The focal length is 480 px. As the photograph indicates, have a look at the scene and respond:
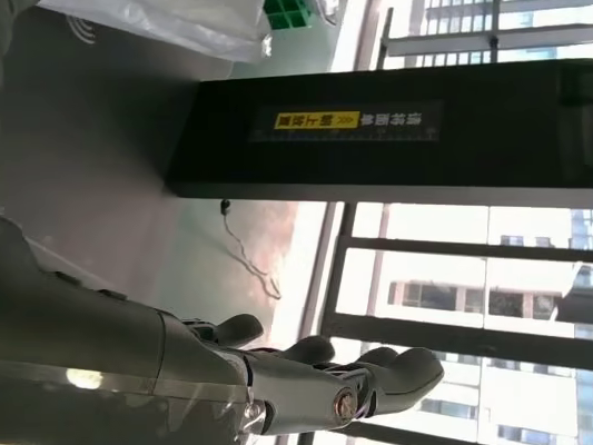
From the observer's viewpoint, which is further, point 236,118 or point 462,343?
point 462,343

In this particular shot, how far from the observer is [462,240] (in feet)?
11.431

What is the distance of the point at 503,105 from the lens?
458mm

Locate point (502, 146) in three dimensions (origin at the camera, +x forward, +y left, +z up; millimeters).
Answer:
(439, -192, 71)

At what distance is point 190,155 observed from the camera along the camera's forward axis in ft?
1.839

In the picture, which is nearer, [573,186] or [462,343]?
[573,186]

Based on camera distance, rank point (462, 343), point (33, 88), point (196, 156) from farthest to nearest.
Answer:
point (462, 343) → point (196, 156) → point (33, 88)

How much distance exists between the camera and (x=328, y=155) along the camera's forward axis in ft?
1.638

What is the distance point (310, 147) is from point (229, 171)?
0.094 meters

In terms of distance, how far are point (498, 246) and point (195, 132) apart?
321.3cm

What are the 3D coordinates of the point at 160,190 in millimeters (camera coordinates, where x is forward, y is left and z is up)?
(549, 153, 36)

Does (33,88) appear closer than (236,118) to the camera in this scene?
Yes

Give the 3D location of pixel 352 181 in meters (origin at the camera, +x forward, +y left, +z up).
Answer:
(0.476, -0.056, 0.040)

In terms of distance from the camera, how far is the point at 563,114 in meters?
0.434

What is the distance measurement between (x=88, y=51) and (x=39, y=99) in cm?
7.5

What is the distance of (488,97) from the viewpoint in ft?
1.530

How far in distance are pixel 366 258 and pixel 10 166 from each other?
336.1cm

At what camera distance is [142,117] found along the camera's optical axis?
51.5 cm

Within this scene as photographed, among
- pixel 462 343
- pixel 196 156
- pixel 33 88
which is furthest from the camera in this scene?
pixel 462 343

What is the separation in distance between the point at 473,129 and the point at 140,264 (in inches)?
14.61

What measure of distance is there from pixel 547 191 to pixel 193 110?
0.408 metres

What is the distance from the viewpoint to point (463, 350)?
3.079 m

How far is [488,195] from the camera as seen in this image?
0.439 meters
